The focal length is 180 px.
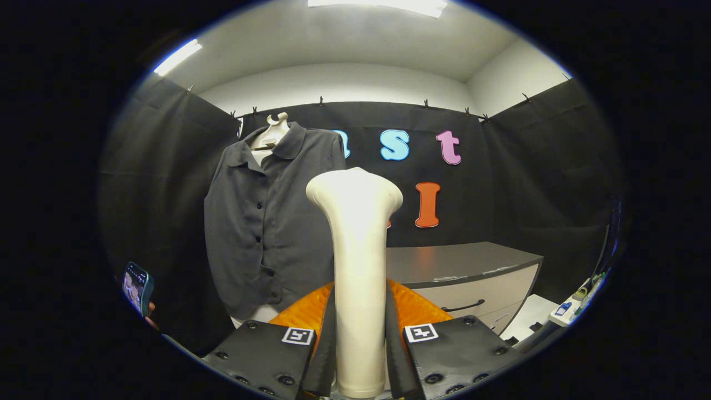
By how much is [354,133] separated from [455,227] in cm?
99.5

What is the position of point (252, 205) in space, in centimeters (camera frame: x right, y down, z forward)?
(-28.1, -0.6, 41.9)

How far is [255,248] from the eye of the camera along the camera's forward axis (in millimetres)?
406

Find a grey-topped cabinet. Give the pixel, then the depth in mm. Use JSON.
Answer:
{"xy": [466, 267], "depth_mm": 402}

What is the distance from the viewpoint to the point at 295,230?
40.8cm

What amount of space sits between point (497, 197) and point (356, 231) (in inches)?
55.14

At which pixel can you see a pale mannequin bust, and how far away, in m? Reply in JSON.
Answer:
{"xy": [273, 130], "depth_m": 0.479}

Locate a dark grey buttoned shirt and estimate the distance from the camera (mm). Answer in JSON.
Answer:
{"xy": [267, 221], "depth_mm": 414}

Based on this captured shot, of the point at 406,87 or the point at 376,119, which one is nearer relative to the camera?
the point at 376,119

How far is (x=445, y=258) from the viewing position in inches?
19.49

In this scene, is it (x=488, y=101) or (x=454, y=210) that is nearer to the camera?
(x=454, y=210)

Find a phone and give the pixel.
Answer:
(137, 288)

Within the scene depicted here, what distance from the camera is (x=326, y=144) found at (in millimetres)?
459

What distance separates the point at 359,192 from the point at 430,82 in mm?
2256

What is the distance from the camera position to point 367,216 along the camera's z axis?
133 millimetres

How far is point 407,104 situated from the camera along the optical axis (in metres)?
1.150

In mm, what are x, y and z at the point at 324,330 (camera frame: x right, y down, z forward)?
(-18, 72, 72)

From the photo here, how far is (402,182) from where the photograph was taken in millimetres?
1118

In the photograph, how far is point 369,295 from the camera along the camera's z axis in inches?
3.95

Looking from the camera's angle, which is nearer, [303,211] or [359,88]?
[303,211]

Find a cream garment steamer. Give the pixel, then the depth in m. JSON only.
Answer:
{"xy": [359, 261], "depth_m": 0.115}

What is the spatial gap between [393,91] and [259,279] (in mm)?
1968
